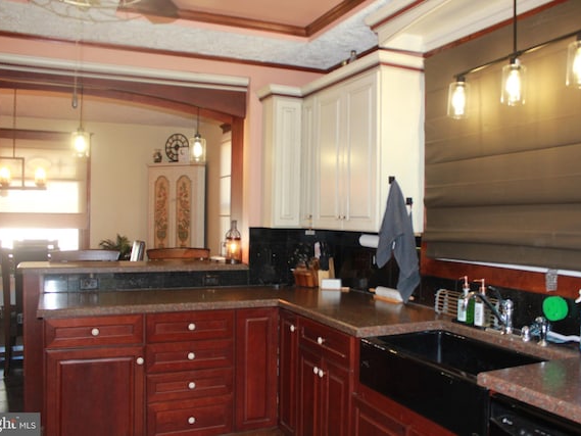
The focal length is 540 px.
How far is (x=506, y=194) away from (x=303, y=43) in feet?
5.80

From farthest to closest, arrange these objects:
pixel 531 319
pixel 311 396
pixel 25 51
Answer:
pixel 25 51, pixel 311 396, pixel 531 319

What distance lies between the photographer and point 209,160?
727 cm

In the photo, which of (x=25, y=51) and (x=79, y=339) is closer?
(x=79, y=339)

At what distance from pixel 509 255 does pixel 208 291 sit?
2.00 metres

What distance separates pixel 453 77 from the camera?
9.38 ft

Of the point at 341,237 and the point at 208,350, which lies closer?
the point at 208,350

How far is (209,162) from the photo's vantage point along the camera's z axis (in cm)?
726

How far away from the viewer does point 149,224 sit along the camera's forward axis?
293 inches

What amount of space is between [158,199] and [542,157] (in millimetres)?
5743

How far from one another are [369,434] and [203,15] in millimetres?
2526

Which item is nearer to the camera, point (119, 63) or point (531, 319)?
point (531, 319)

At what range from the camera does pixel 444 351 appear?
2732mm

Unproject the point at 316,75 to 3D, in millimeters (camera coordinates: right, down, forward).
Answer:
(198, -1106, 4205)

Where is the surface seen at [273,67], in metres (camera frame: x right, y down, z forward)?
(-0.13, -1.13, 4.09)

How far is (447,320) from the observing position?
9.01ft

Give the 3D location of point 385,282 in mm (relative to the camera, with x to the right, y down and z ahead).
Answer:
(615, 416, 3511)

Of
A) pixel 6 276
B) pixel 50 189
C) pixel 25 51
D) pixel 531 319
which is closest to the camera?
pixel 531 319

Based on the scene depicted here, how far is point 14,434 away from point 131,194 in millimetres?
4845

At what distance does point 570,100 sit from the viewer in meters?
2.21

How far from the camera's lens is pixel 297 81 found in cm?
416

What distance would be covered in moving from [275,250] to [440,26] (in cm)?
196

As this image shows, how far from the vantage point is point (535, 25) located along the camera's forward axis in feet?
7.86
